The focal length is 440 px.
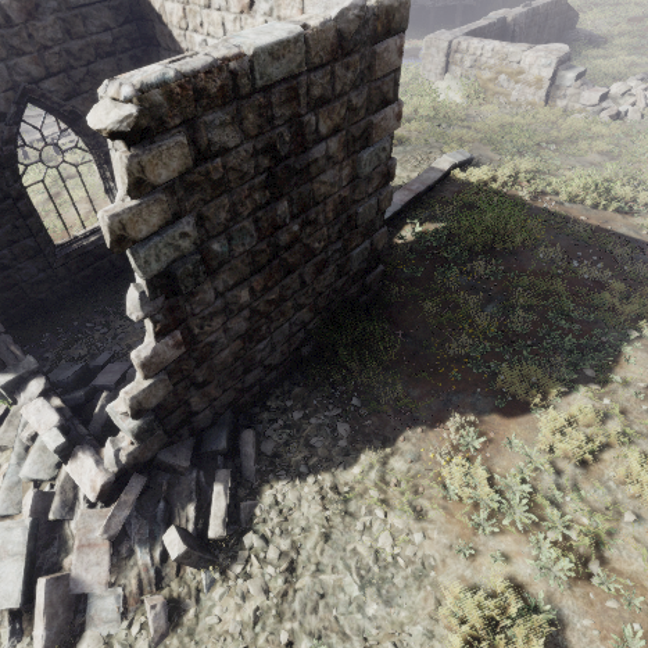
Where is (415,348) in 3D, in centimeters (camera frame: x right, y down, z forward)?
(150, 41, 761)

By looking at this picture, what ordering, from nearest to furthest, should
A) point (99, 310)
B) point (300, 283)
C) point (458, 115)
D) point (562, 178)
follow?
point (300, 283) → point (99, 310) → point (562, 178) → point (458, 115)

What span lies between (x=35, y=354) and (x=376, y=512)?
23.2 feet

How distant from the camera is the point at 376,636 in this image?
478cm

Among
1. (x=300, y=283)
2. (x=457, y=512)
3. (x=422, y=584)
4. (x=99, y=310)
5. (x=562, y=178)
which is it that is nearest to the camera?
(x=422, y=584)

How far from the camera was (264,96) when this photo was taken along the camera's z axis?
4391 millimetres

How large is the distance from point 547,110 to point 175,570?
19.2 m

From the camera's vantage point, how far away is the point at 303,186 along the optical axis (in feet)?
18.2

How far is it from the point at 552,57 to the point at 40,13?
1721 cm

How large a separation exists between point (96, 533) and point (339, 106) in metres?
5.87

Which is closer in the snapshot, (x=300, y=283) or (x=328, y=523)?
(x=328, y=523)

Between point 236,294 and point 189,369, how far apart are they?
1114mm

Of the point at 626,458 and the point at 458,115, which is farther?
the point at 458,115

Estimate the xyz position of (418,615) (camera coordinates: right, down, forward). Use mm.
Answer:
(980, 3092, 4854)

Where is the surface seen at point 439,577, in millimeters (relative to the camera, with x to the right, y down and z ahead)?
(1244, 2791, 5045)

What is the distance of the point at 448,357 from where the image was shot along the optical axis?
732cm

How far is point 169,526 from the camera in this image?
5.45m

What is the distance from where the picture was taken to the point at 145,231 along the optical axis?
395cm

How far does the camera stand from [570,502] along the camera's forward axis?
5341mm

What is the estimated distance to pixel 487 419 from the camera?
20.9 ft

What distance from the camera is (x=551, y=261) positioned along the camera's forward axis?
864 cm

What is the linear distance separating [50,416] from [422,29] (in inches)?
1502

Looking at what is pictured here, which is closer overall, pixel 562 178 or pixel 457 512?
pixel 457 512
